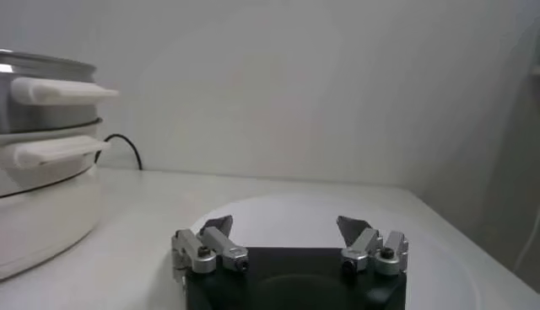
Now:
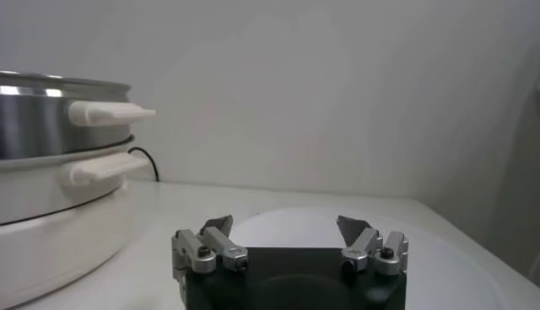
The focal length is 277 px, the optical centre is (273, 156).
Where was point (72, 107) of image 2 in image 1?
[15, 83]
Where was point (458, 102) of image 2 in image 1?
[448, 88]
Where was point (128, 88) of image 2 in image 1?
[93, 68]
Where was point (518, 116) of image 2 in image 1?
[509, 103]
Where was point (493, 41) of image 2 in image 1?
[485, 24]
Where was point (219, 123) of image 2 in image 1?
[202, 109]
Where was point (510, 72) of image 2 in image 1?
[502, 57]
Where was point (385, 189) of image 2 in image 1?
[372, 179]
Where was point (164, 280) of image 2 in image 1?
[125, 268]
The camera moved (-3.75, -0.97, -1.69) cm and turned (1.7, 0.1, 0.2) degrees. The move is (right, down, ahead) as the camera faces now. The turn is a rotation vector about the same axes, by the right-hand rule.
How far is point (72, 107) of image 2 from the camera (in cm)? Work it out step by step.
In image 1: (15, 83)
Lens distortion: small
Corrected for the turn = (15, 83) rotated by (-1.7, -0.1, -0.2) degrees = (16, 93)
Parallax in x = 16 - 72 = -56 px
Pixels from centre = 16 - 273 = -257 px
Depth = (focal length × move right - pixels from centre × move ahead) / parallax = (277 × (-3.75) - (-257) × (-1.69)) / (-56) = (-1038.75 - 434.33) / (-56) = -1473.08 / (-56) = 26.3 cm
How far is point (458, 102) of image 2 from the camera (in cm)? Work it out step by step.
In image 1: (448, 88)
Lens distortion: small
Corrected for the turn = (448, 88) rotated by (-1.7, -0.1, -0.2) degrees = (446, 96)
Parallax in x = 446 - 458 = -12 px
Pixels from centre = 446 - 273 = 173 px
Depth = (focal length × move right - pixels from centre × move ahead) / parallax = (277 × (-3.75) - 173 × (-1.69)) / (-12) = (-1038.75 - (-292.37)) / (-12) = -746.38 / (-12) = 62.2 cm
